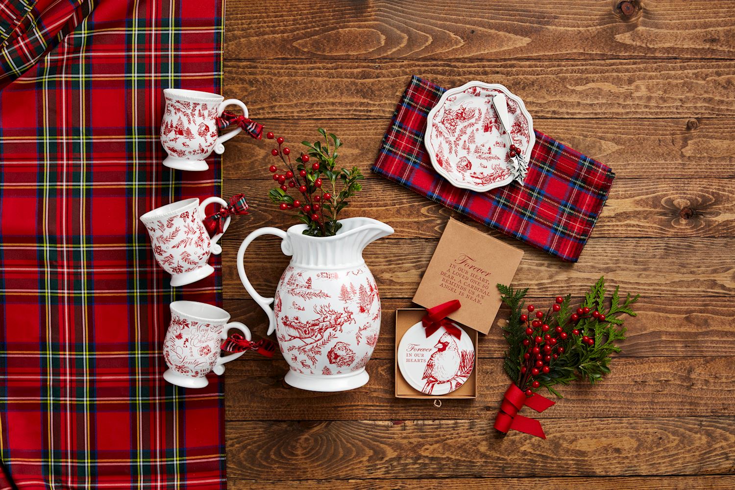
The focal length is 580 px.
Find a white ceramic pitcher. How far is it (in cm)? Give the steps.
Position in the image: (324, 304)
Edges: (321, 238), (327, 391)
Size in pixels = √((327 − 321)² + (391 − 238)²) = 153 px
Physical size ≈ 19.8 cm
Distance from the camera = focal length × physical size ÷ size in pixels = 580 × 19.8 ÷ 153 = 75.1 cm
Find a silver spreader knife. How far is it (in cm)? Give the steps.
Position in the image: (505, 122)
Edges: (497, 94), (523, 183)
Size in pixels = √((523 − 497)² + (183 − 94)²) = 93 px
Physical size ≈ 13.5 cm
Distance from the camera = focal length × physical size ÷ size in pixels = 580 × 13.5 ÷ 93 = 84.2 cm
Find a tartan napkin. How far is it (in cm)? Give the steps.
Position in the image: (511, 206)
Edges: (385, 135), (595, 219)
Size in pixels = √((595 − 385)² + (219 − 135)²) = 226 px
Physical size ≈ 33.2 cm
Distance from the camera = focal length × physical size ÷ size in pixels = 580 × 33.2 ÷ 226 = 85.2 cm
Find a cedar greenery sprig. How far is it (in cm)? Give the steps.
Position in the image: (562, 338)
Edges: (505, 358), (634, 314)
Size in pixels = √((634 − 505)² + (358 − 314)²) = 136 px
Physical size ≈ 20.0 cm
Distance from the camera = focal length × physical size ÷ size in pixels = 580 × 20.0 ÷ 136 = 85.3 cm
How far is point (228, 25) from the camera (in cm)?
84.8
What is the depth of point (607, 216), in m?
0.873
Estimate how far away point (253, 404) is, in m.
0.867
